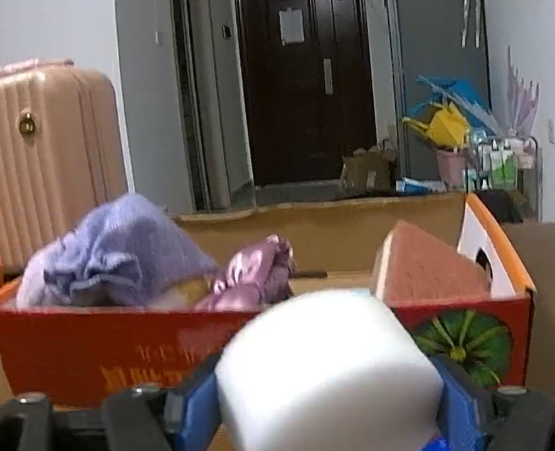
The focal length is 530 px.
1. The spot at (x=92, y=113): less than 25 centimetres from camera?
No
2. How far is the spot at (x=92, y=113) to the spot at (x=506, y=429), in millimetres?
Around 590 millimetres
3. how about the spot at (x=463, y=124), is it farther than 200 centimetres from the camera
Yes
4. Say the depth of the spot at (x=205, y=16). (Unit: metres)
Around 4.005 metres
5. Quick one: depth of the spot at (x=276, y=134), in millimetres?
Around 4934 millimetres
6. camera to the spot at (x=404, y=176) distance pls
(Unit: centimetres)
Around 317.8 centimetres
